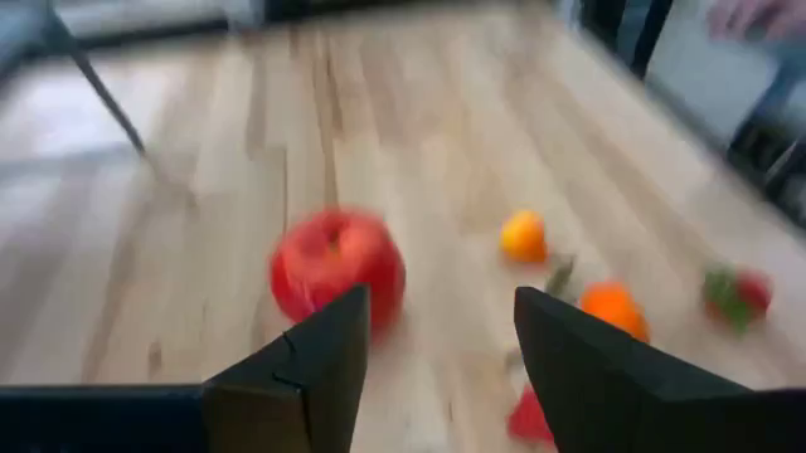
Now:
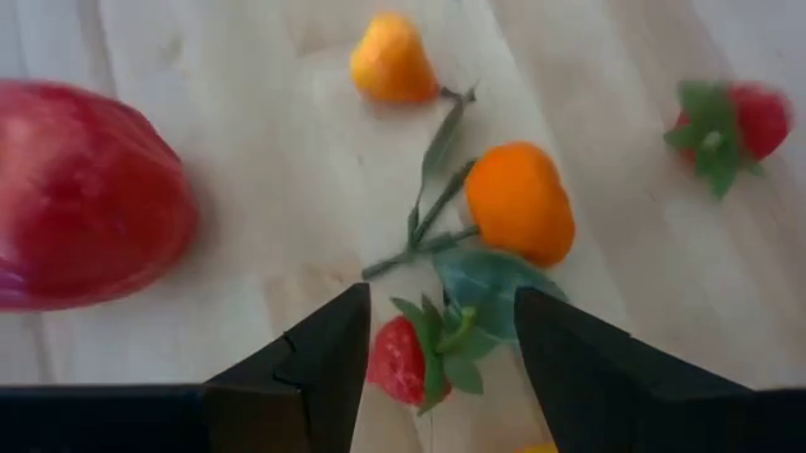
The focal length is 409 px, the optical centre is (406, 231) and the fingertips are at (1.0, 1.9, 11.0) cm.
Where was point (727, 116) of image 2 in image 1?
[731, 287]
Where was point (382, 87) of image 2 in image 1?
[522, 248]
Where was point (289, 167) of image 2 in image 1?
[454, 293]
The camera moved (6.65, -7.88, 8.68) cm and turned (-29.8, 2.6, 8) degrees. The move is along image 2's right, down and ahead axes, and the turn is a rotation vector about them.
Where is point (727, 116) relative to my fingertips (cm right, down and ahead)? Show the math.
Match in image 1: (731, 287)
Lens distortion: small
Corrected for the turn = (731, 287) rotated by (29.8, -2.6, -8) degrees = (721, 18)
Parallax in y = 18 - 116 = -98 px
Pixels from centre = 18 - 231 = -213 px
Depth = (focal length * move down - pixels from centre * move ahead) / parallax = (409 * (-7.88) - (-213) * 8.68) / (-98) = (-3222.92 - (-1848.84)) / (-98) = -1374.08 / (-98) = 14.0 cm
Right of the camera: about 11.2 cm
Down from the camera: about -4.0 cm
Offset = (right, down, depth) - fingertips = (11.2, -4.0, 14.0) - (1.0, 1.9, 11.0) = (10.2, -5.9, 3.0) cm
If I closed now, would that point be between the fingertips? no
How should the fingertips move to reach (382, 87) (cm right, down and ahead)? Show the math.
Match in image 1: (522, 248)
Lens distortion: small
Corrected for the turn = (522, 248) rotated by (29.8, -2.6, -8) degrees = (501, 2)
Parallax in x = 501 - 382 = 119 px
Pixels from centre = 501 - 406 = 95 px
Depth = (focal length * move right - pixels from centre * move ahead) / parallax = (409 * 6.65 - 95 * 8.68) / 119 = (2719.85 - 824.6) / 119 = 1895.25 / 119 = 15.9 cm
Right of the camera = (x - centre x) * depth / focal length = (382 - 406) * 15.9 / 409 = -0.9 cm
Down from the camera = (y - centre y) * depth / focal length = (87 - 231) * 15.9 / 409 = -5.6 cm
Offset = (right, down, depth) - fingertips = (-0.9, -5.6, 15.9) - (1.0, 1.9, 11.0) = (-1.9, -7.5, 4.9) cm
If I closed now, would that point be between the fingertips? no
